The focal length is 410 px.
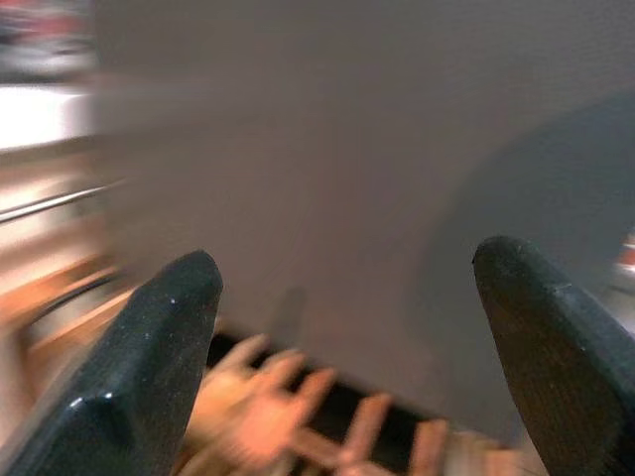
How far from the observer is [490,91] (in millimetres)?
203

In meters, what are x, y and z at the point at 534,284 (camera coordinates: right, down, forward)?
(0.039, 0.008, 0.074)

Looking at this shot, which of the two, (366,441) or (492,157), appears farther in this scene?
(366,441)

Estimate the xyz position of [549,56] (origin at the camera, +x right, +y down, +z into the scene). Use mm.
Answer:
(107, -87, 188)

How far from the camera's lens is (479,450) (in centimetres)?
27.7

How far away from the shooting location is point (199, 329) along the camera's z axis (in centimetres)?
8.2

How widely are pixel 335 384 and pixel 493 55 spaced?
0.832 ft

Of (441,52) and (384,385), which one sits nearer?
(441,52)

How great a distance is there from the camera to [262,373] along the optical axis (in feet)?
1.06

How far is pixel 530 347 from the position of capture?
74 mm

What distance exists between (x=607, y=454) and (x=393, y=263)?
7.85 inches

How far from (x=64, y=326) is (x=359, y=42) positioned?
34.5 centimetres

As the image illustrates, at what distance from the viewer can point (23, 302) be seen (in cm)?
35.4

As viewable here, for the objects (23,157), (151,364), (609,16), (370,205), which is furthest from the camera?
(23,157)

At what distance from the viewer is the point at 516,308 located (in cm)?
7.9

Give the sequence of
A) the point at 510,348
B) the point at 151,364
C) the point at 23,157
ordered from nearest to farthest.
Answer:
the point at 151,364
the point at 510,348
the point at 23,157

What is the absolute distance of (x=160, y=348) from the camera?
0.06 metres

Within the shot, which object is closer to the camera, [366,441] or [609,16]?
[609,16]

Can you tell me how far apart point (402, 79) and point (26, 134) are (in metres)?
0.29

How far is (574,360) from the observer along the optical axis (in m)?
0.06

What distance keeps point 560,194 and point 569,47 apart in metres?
0.07

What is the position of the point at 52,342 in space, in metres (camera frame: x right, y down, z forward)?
(-0.240, 0.091, 0.361)

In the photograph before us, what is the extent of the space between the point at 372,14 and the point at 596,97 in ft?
0.39
